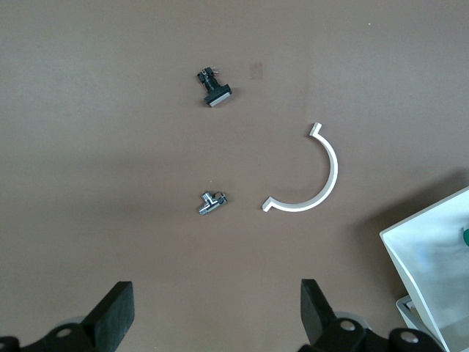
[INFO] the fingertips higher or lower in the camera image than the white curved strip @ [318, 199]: Lower.
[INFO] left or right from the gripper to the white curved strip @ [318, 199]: Right.
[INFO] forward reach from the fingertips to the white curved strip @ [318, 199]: 0.385 m.
